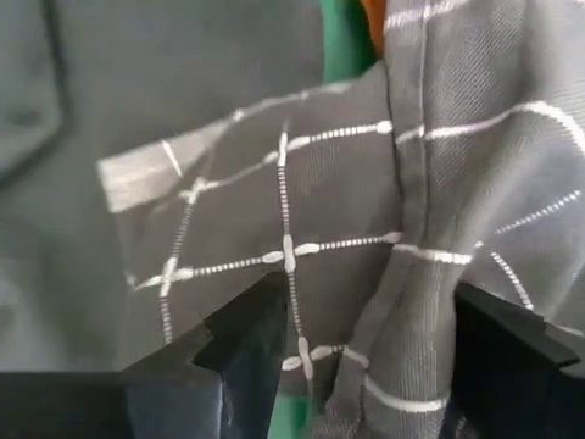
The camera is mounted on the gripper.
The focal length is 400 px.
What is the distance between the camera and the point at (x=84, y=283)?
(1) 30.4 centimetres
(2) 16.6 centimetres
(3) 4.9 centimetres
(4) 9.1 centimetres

(2) 16.6 centimetres

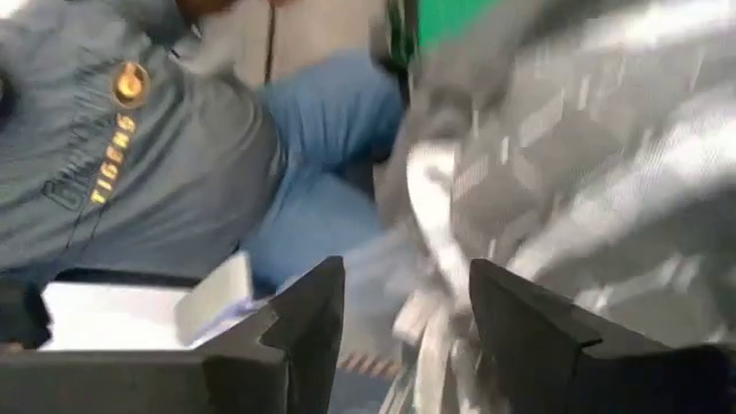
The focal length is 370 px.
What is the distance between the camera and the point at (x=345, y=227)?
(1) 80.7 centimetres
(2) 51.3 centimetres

(1) 80.7 centimetres

